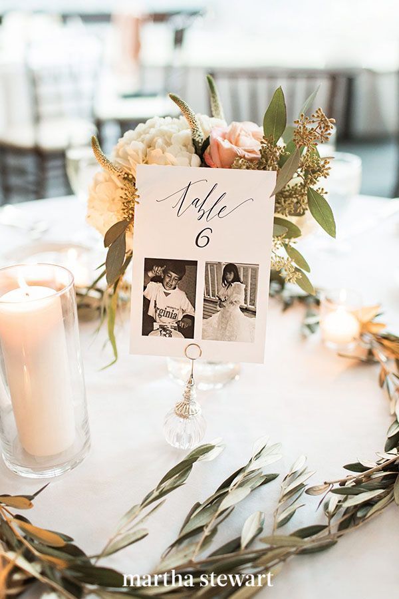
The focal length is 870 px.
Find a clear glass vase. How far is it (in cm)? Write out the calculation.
Location: (203, 373)
Opposite edges: (167, 369), (239, 375)
Size in the image = √((239 - 167)² + (375 - 369)²) = 72 px
True size ≈ 7.7 cm
Depth = focal length · true size / size in the image = 870 · 7.7 / 72 = 93.0 cm
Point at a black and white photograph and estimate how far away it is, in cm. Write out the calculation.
Location: (169, 298)
Opposite edges: (169, 259), (169, 337)
Size in the image = 337 - 259 = 78 px
True size ≈ 7.3 cm
Depth = focal length · true size / size in the image = 870 · 7.3 / 78 = 81.4 cm
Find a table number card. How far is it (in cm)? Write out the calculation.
Location: (202, 261)
Opposite edges: (202, 356), (205, 168)
Size in the image = √((205 - 202)² + (356 - 168)²) = 188 px
True size ≈ 17.4 cm
Depth = focal length · true size / size in the image = 870 · 17.4 / 188 = 80.5 cm
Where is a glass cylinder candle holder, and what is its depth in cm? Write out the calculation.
Location: (340, 319)
Opposite edges: (339, 289), (340, 351)
Size in the image = √((340 - 339)² + (351 - 289)²) = 62 px
True size ≈ 7.2 cm
Depth = focal length · true size / size in the image = 870 · 7.2 / 62 = 101.0 cm
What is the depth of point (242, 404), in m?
0.895
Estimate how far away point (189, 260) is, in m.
0.804
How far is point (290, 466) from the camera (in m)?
0.810
